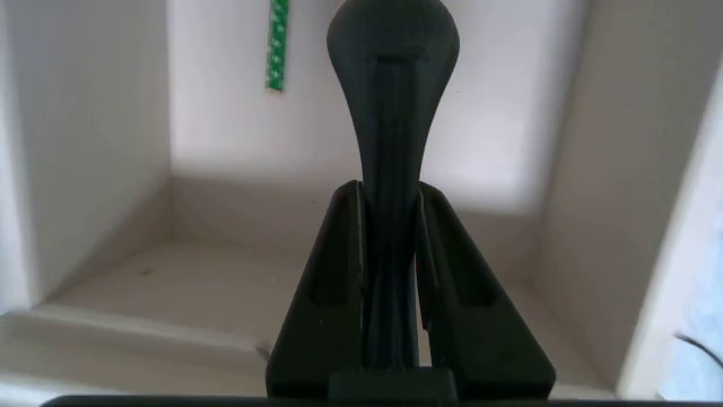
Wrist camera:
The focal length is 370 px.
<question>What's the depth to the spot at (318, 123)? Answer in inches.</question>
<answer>It's roughly 12.3 inches from the lens.</answer>
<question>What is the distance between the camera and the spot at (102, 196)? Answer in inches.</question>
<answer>It's roughly 10.0 inches from the lens.</answer>
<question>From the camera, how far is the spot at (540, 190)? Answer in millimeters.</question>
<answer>Roughly 323 millimeters.</answer>
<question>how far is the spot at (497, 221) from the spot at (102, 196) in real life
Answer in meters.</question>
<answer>I get 0.314 meters.</answer>
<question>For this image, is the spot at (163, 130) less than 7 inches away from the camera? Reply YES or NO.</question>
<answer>NO</answer>
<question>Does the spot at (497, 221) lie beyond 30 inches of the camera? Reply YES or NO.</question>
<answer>NO</answer>
